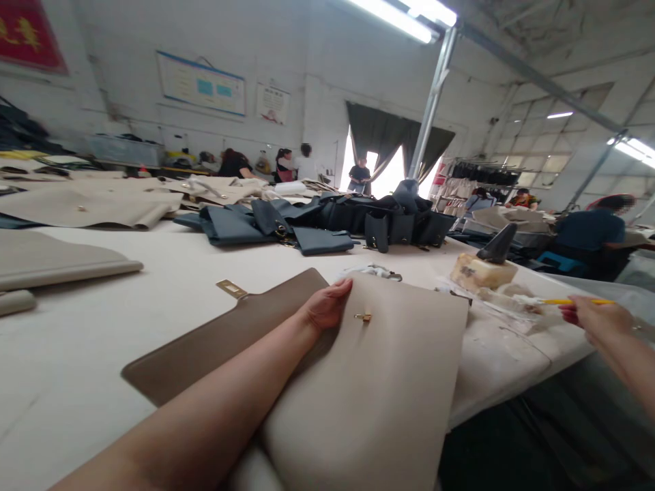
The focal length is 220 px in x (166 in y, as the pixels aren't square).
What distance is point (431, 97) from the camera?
1.146 meters

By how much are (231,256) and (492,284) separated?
28.04 inches

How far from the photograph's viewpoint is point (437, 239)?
88.0cm

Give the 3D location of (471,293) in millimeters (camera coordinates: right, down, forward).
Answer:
(374, 169, 503)

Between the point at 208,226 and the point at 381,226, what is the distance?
0.593 m

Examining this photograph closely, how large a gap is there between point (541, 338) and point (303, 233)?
74.5 cm

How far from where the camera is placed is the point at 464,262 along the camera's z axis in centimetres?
53.1

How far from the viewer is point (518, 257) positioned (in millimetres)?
964

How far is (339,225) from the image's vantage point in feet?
3.190

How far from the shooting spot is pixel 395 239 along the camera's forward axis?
2.827 ft

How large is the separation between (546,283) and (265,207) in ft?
3.452

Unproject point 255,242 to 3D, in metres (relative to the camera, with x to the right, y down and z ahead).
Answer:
(-0.230, -0.015, 0.792)

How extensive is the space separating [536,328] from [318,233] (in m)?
0.697

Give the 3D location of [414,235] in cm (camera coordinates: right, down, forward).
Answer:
(38.0, -6.0, 89.4)

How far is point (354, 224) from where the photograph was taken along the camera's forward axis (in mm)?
968

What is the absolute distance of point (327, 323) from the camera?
0.337 m

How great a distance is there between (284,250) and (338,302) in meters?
0.422

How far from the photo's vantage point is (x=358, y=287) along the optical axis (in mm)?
342
